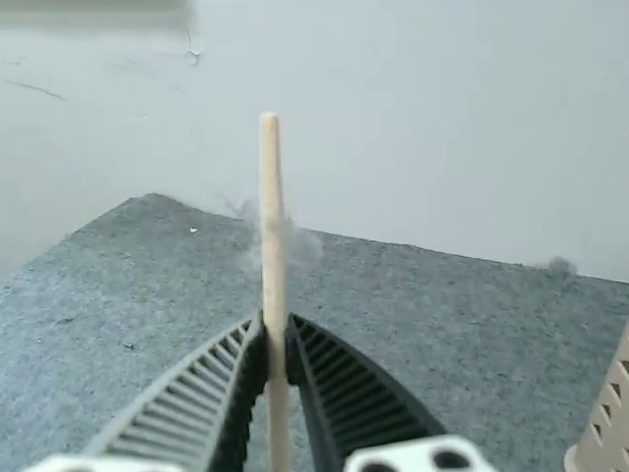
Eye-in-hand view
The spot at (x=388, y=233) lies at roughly 519 mm from the camera.
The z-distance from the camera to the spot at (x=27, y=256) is 795 mm.
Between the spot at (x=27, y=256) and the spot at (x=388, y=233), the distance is 644 mm.
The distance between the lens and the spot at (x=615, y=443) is 225 mm.
